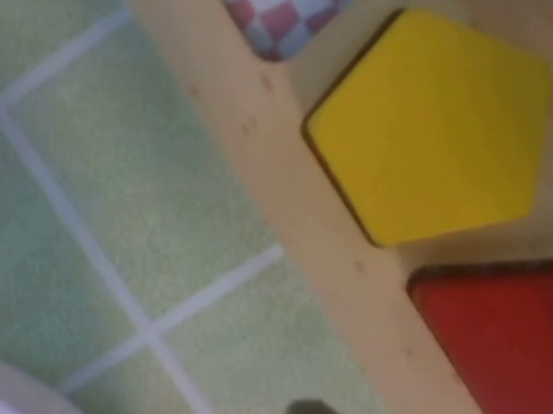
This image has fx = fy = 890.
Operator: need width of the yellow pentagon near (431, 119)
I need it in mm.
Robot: 36 millimeters
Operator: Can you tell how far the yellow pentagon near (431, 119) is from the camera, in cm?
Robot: 14.4 centimeters
